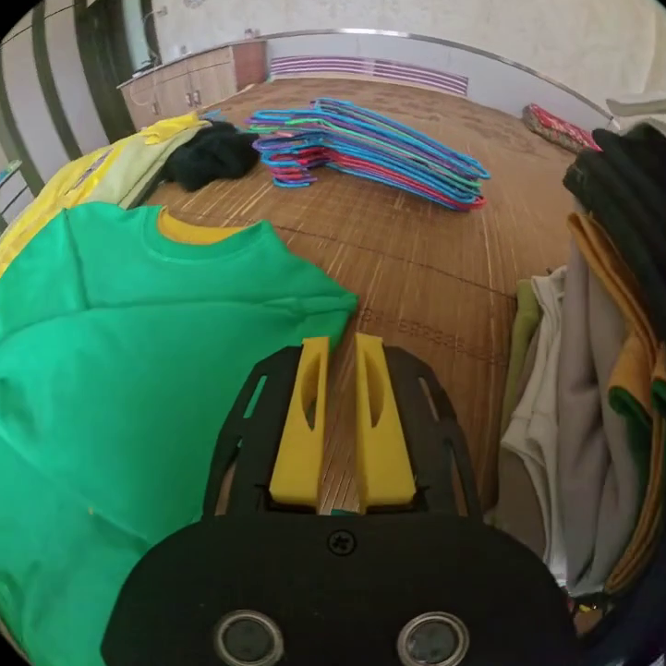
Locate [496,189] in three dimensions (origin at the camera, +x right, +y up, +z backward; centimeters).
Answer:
(36.5, 32.8, -46.2)

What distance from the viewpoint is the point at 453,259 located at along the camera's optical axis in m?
0.330

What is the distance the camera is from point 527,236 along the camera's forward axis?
37.9 centimetres

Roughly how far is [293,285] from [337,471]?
192 mm

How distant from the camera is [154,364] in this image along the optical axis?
0.732ft

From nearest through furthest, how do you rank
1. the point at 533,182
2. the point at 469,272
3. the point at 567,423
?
the point at 567,423 → the point at 469,272 → the point at 533,182

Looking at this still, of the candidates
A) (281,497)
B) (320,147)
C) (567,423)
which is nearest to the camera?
(281,497)

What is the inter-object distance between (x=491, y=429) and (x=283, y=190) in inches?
18.18

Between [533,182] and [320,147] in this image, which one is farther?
[533,182]

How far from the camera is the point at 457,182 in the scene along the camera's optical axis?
0.299 m

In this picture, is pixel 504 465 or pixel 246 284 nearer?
pixel 504 465

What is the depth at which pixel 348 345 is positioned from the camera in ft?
0.827

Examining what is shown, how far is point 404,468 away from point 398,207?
16.41 inches

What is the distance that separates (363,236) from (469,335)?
194mm

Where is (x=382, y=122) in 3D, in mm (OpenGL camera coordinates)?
(85, 377, -369)

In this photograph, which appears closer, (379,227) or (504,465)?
(504,465)

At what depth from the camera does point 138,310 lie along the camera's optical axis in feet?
0.847

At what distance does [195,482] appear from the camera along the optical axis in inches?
6.73

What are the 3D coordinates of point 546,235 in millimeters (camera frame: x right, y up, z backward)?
(424, 201, -388)

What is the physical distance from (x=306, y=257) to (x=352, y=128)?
0.232 meters

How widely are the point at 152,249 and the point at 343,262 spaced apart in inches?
10.91

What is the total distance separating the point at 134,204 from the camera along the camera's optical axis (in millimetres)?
397

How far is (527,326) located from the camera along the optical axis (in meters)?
0.240
